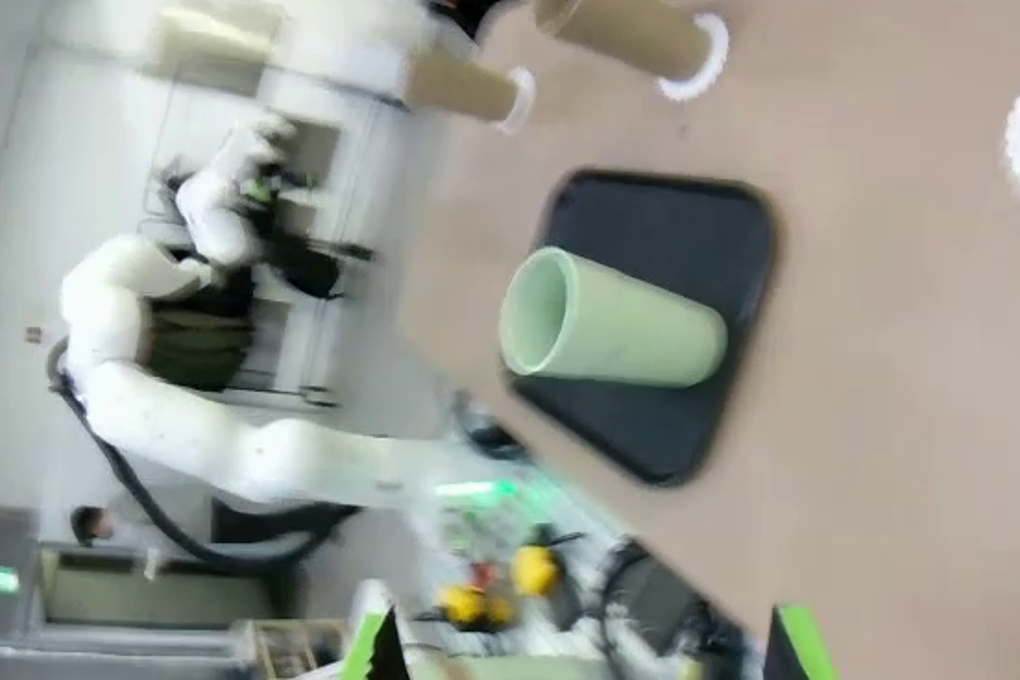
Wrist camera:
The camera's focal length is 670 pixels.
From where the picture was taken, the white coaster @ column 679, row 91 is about 592 mm away.
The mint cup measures 77 mm across.
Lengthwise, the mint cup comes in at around 181 mm.
